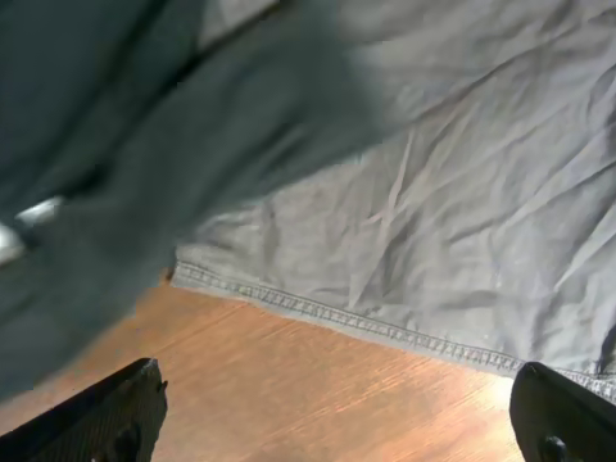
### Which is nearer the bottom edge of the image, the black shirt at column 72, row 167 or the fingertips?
The fingertips

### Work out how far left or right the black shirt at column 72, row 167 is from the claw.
Left: 19.5 centimeters

